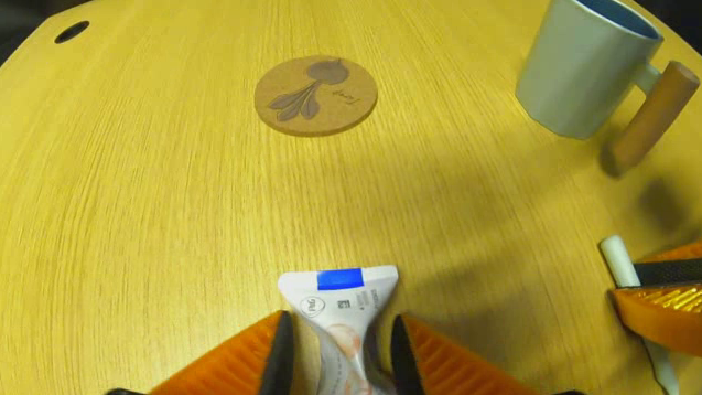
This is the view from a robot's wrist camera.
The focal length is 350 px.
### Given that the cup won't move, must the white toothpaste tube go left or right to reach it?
right

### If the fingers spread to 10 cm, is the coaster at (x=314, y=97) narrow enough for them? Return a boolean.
true

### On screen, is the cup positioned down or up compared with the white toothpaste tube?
up

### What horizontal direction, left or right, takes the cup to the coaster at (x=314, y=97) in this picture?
left

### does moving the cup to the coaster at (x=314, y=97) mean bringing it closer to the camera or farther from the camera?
farther

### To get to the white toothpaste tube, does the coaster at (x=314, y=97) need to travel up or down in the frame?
down

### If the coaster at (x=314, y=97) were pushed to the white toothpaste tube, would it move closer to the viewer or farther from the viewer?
closer

